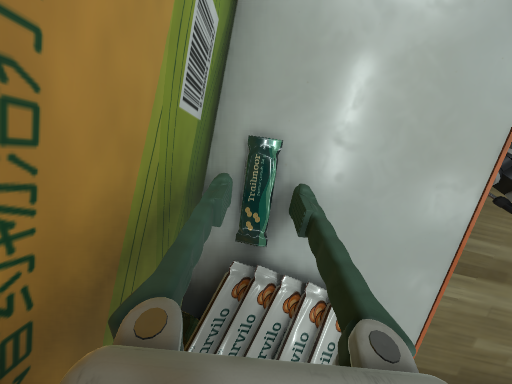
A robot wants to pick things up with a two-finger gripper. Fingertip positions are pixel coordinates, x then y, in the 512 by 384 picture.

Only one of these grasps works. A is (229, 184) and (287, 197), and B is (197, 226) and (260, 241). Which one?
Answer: A

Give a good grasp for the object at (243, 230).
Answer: [[233, 189], [283, 196]]

